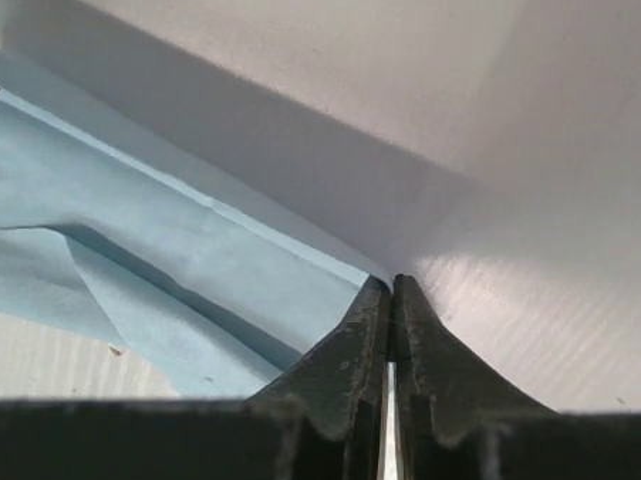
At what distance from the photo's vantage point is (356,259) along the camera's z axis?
0.166 meters

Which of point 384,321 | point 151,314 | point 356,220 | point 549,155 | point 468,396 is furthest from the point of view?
point 151,314

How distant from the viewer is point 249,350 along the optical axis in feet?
0.614

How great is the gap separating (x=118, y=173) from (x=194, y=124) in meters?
0.029

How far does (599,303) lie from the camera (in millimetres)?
151

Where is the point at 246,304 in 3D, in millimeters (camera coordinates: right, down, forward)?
(-21, 19, 183)

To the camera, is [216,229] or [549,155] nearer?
[549,155]

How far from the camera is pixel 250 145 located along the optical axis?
0.160 metres

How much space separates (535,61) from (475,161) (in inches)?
1.07

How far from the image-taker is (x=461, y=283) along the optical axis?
0.525 ft

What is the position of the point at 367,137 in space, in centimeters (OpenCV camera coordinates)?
(1.2, -2.5, 14.9)

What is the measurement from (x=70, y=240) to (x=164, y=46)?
0.223 ft

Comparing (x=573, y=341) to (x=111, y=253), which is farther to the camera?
(x=111, y=253)

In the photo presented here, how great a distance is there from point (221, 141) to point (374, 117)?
4.2 centimetres

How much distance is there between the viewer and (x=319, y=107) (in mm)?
150

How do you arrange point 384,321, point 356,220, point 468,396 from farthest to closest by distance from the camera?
point 356,220
point 384,321
point 468,396

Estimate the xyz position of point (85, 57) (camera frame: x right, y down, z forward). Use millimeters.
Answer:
(-59, -47, 163)

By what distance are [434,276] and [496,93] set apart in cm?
5.1

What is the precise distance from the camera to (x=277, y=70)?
149 mm

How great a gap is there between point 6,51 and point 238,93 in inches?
2.54

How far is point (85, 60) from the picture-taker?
16.3 centimetres

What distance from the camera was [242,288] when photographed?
0.181m

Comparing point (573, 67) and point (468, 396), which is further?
point (573, 67)
